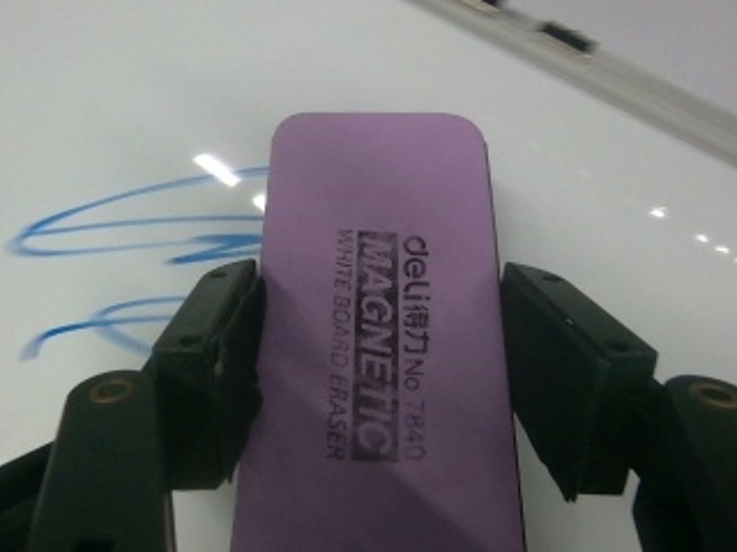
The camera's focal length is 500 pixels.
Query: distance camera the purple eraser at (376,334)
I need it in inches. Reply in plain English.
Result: Looking through the camera, the purple eraser at (376,334) is about 3.4in away.
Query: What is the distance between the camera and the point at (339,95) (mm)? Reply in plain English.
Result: The estimated depth of the point at (339,95) from the camera is 156mm.
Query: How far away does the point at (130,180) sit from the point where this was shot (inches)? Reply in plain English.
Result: The depth of the point at (130,180) is 5.5in.
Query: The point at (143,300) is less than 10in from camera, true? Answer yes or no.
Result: Yes
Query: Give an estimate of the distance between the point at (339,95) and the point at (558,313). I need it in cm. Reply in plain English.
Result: The direct distance between the point at (339,95) and the point at (558,313) works out to 10.7cm.
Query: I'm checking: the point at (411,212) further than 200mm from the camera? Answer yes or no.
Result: No
